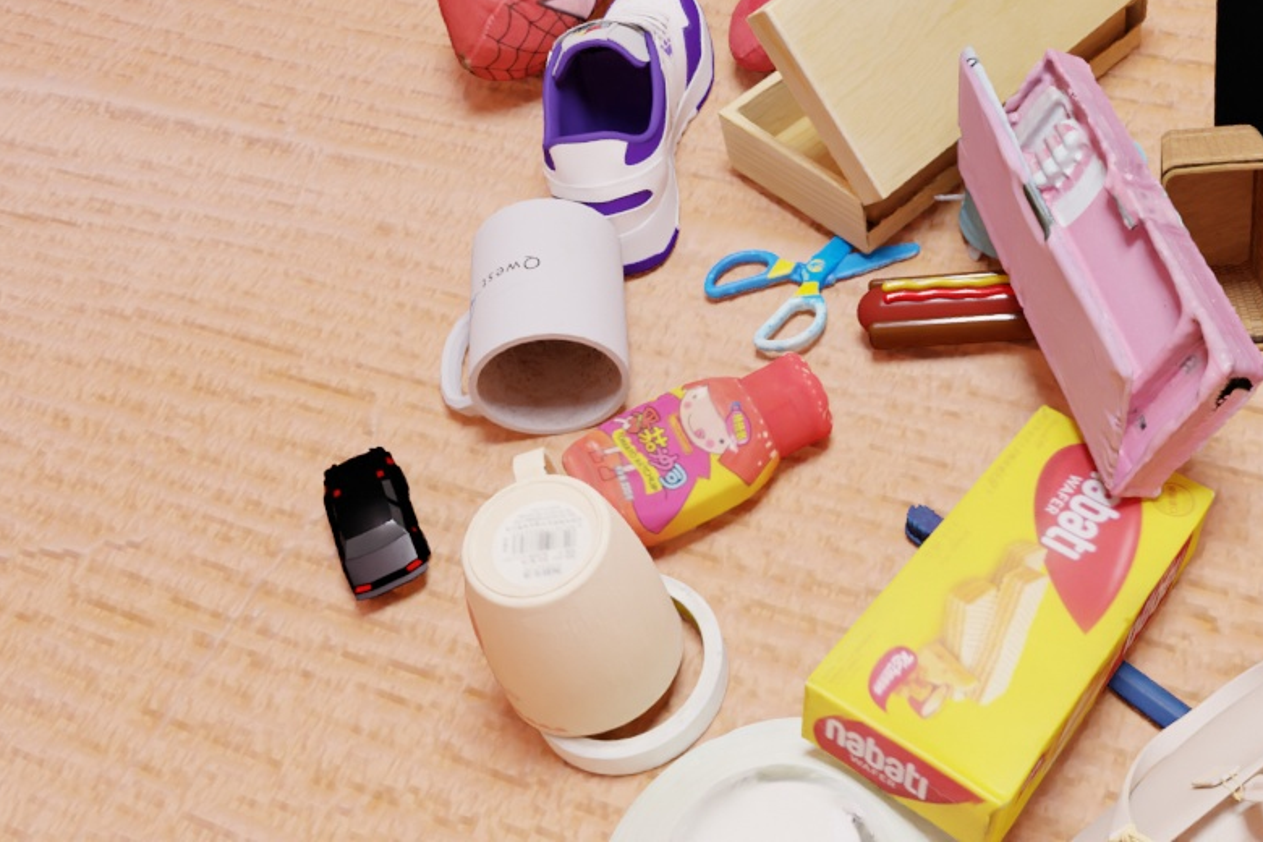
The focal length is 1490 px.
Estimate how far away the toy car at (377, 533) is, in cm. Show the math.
Endpoints: (350, 457), (395, 589)
Real size ≈ 7.1 cm
Size in pixels = √((395 - 350)² + (589 - 457)²) = 139 px
Distance from the camera = focal length × real size / size in pixels = 1490 × 7.1 / 139 = 76.1 cm
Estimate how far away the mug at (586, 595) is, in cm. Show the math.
Endpoints: (513, 460), (640, 716)
Real size ≈ 12.6 cm
Size in pixels = √((640 - 513)² + (716 - 460)²) = 286 px
Distance from the camera = focal length × real size / size in pixels = 1490 × 12.6 / 286 = 65.6 cm
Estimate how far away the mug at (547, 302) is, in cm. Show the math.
Endpoints: (535, 198), (535, 435)
Real size ≈ 12.8 cm
Size in pixels = 435 - 198 = 237 px
Distance from the camera = focal length × real size / size in pixels = 1490 × 12.8 / 237 = 80.5 cm
